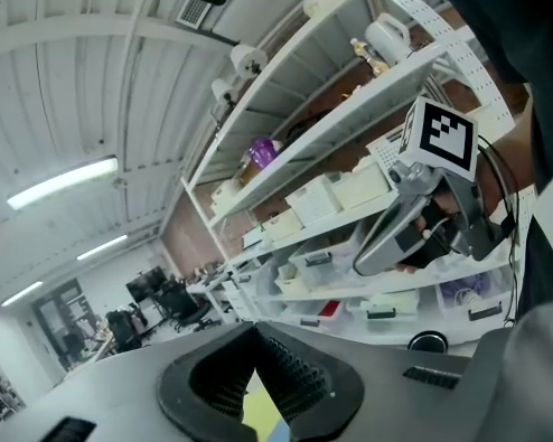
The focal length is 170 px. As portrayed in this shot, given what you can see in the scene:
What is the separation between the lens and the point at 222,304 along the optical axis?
3.463 meters

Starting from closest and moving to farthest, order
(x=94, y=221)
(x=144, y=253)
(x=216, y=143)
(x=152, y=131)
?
1. (x=216, y=143)
2. (x=152, y=131)
3. (x=94, y=221)
4. (x=144, y=253)

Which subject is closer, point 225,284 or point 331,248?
point 331,248

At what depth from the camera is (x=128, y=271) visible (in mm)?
3775

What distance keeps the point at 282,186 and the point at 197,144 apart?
1.398 m

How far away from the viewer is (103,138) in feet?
3.964

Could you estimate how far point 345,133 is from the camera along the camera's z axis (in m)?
1.098

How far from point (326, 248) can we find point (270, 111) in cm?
103.4

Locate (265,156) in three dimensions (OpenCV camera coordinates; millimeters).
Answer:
(-59, -402, 1022)

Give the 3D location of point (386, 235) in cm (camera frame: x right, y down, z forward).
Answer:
(11.6, 1.3, 16.5)

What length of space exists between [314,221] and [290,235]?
0.579 feet

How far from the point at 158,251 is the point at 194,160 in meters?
3.959

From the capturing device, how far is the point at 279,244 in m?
1.116

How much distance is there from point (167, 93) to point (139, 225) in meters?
3.486

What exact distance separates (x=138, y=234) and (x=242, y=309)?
399.4cm

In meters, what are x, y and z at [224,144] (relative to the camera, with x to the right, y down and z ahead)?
(-0.385, -0.597, 1.221)

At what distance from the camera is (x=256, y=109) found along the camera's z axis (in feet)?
3.408

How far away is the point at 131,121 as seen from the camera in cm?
136.0

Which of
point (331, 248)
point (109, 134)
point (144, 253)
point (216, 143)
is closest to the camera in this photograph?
point (331, 248)

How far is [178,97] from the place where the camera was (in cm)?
154.3

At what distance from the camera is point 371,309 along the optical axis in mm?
863

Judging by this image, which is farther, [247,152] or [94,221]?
[94,221]

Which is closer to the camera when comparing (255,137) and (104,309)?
(255,137)
